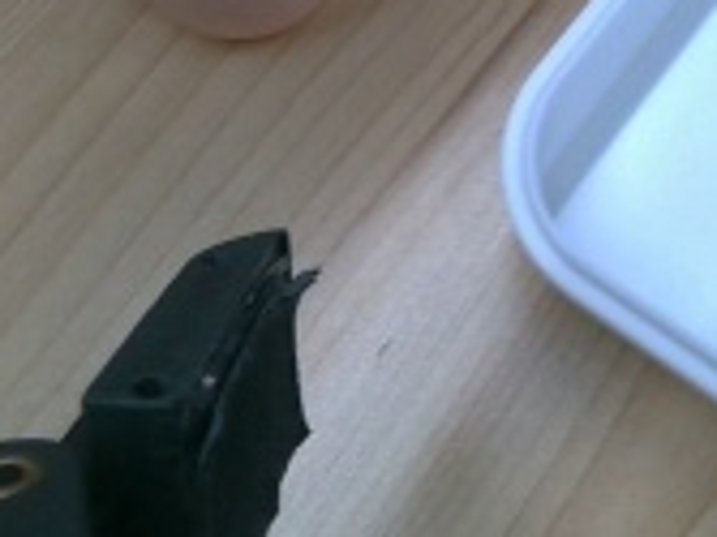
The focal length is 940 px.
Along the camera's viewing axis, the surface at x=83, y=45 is 7.7 inches out.
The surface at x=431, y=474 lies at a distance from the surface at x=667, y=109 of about 3.2 inches.
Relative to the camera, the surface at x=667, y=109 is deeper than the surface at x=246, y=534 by 3.5 inches.
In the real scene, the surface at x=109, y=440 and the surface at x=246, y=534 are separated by 0.7 inches, point to point.
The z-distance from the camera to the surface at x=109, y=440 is 2.8 inches.
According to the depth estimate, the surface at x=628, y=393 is 6.3 inches from the camera.
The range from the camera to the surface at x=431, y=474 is 6.4 inches.
